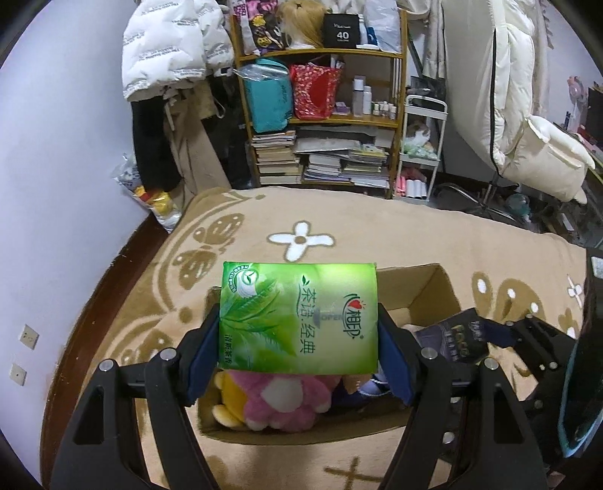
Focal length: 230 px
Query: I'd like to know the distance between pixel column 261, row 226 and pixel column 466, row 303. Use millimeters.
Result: Approx. 396 mm.
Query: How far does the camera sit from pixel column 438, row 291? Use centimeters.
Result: Approx. 21.9 cm.
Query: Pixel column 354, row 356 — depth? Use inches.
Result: Approx. 3.6 in.
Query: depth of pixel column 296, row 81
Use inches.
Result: Approx. 31.3 in.
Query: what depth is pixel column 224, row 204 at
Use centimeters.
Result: Approx. 53.4 cm.
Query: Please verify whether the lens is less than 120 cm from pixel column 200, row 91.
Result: Yes.
